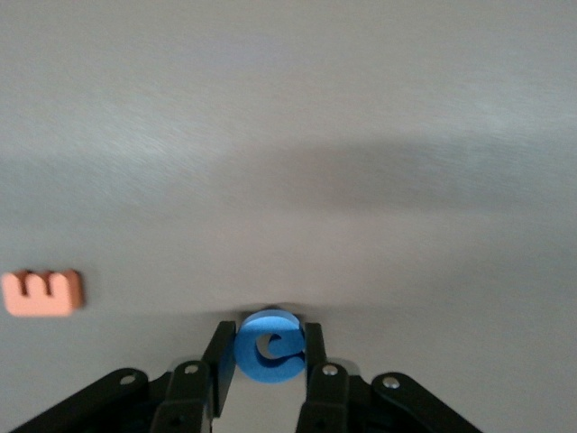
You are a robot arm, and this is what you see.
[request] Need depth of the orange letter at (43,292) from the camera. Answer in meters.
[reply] In camera coordinates, the orange letter at (43,292) has a depth of 0.161 m.
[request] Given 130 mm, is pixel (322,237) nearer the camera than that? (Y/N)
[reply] N
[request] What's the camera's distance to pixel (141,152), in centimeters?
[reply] Relative to the camera, pixel (141,152) sits at a depth of 15.6 cm.
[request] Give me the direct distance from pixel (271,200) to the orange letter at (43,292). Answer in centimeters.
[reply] Measured in 3D, the distance from pixel (271,200) to the orange letter at (43,292) is 11.4 cm.
